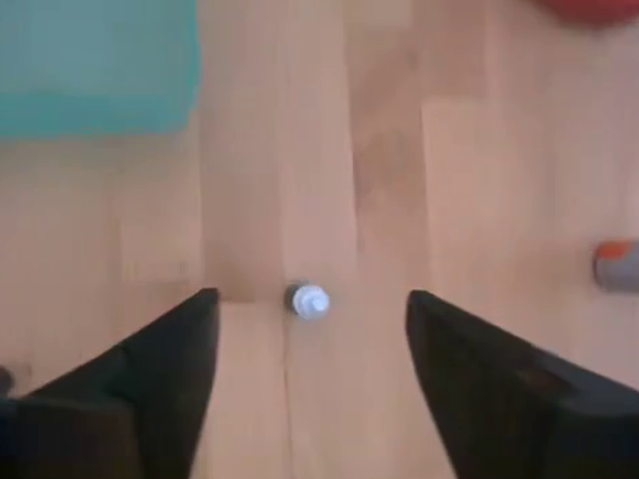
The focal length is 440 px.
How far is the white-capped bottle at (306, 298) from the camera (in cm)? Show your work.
True size ≈ 1.9 cm
Opposite edges: (302, 318), (311, 283)
Apparent size = √((311 - 302)² + (318 - 283)²) = 36 px
Distance from the camera = focal length · true size / apparent size = 440 · 1.9 / 36 = 23.2 cm
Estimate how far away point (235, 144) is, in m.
0.263
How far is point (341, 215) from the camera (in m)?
0.270
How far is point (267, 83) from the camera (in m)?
0.269
